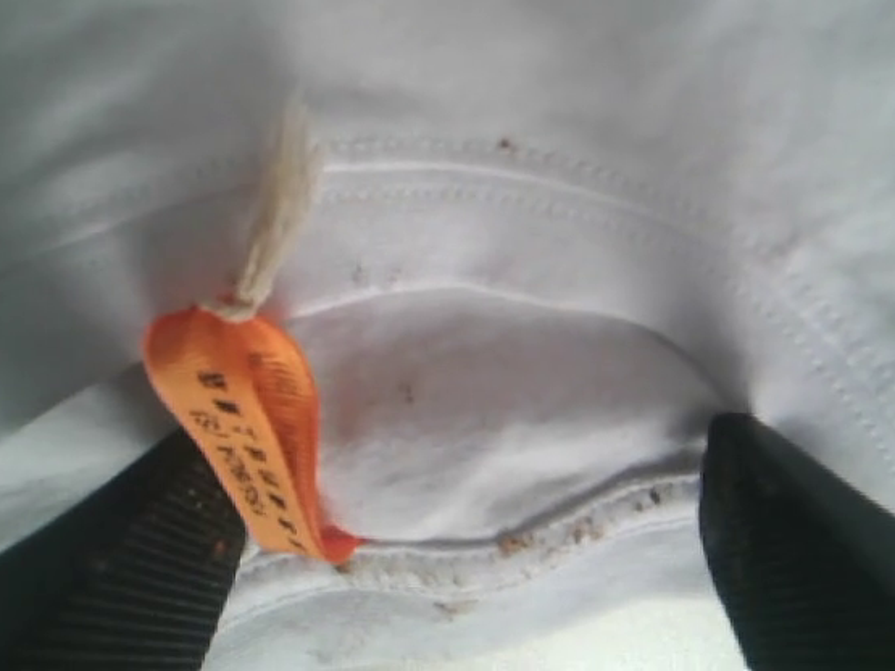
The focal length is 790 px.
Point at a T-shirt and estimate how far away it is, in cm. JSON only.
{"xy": [657, 179], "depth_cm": 9.2}
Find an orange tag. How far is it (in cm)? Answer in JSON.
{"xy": [234, 381], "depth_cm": 9.2}
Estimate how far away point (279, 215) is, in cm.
8.9
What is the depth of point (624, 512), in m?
0.117
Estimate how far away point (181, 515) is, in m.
0.095
